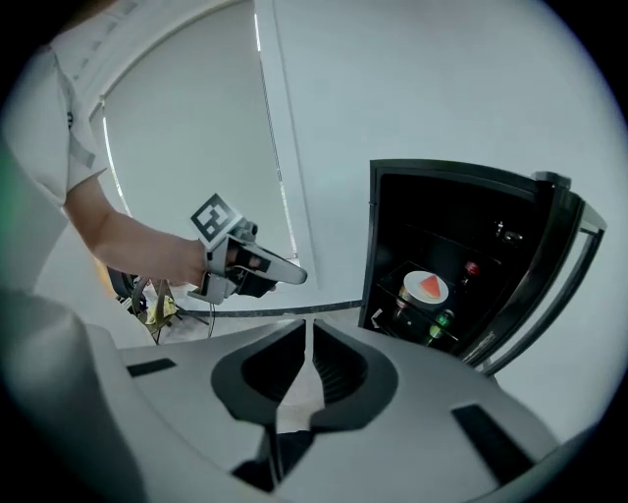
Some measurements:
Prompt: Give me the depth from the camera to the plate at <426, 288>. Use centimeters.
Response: 38.0 centimeters

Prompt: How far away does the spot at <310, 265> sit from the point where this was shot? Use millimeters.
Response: 896 millimeters

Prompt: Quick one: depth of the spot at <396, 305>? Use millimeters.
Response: 589 millimeters

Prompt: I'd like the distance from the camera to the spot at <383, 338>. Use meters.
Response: 0.069 meters

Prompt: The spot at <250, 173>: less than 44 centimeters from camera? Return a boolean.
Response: false

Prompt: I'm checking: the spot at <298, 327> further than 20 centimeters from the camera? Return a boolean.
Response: false

